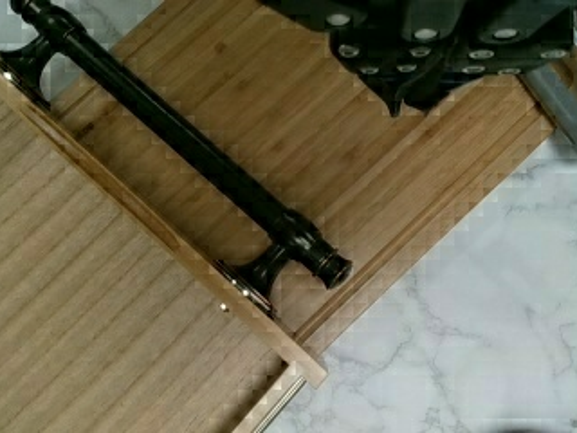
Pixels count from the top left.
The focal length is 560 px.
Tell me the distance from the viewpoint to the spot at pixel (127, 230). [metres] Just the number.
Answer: 0.430
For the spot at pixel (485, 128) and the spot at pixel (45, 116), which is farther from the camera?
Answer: spot at pixel (485, 128)
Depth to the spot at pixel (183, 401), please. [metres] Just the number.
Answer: 0.402
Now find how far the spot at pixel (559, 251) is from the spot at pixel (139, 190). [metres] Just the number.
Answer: 0.327
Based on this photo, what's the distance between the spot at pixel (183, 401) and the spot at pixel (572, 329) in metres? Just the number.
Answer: 0.290
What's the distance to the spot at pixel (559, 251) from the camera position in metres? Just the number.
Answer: 0.422
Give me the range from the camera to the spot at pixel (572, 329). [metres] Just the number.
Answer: 0.412
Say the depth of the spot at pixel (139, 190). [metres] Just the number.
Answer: 0.440
